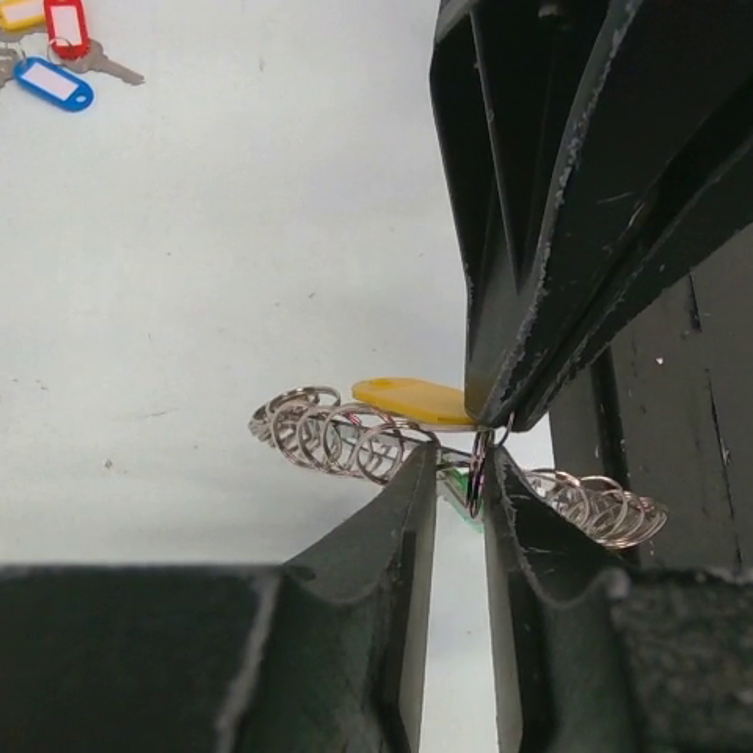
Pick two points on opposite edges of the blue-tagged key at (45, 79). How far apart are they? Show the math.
Real size ≈ 4.8 cm
Endpoints: (18, 64), (89, 104)
Size in pixels = √((89 − 18)² + (104 − 64)²) = 81 px
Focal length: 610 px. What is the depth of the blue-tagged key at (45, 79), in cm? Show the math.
Distance from the camera = focal length × real size ÷ size in pixels = 610 × 4.8 ÷ 81 = 36.1 cm
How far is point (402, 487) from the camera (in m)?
0.114
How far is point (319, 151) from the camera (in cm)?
39.1
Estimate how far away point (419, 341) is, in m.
0.370
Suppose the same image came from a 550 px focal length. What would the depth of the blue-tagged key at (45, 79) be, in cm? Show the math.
Distance from the camera = focal length × real size ÷ size in pixels = 550 × 4.8 ÷ 81 = 32.6 cm
